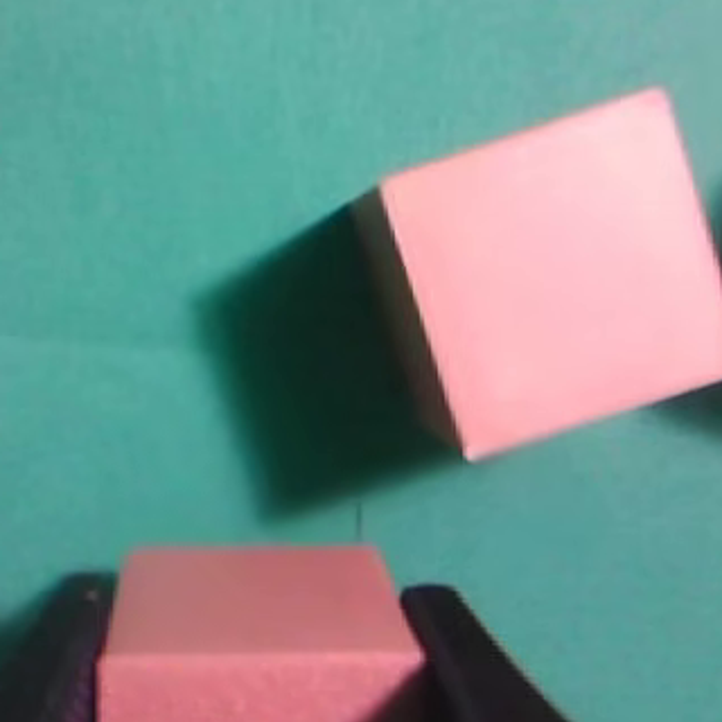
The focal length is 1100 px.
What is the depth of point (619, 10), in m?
0.14
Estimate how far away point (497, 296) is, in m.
0.11
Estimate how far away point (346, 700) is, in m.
0.10
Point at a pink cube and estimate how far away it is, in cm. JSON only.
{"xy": [549, 274], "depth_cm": 11.3}
